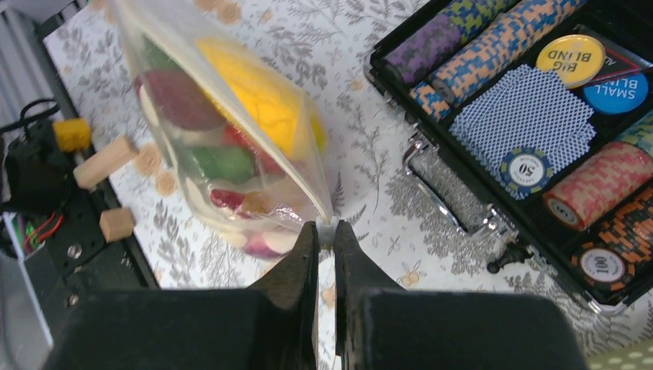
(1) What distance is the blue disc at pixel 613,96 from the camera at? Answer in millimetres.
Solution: About 295 mm.
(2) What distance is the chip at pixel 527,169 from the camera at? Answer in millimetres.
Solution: About 283 mm.
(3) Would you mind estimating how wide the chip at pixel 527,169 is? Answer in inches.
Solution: About 1.6 in.
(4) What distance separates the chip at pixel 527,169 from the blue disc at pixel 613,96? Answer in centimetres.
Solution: About 10.8 cm.
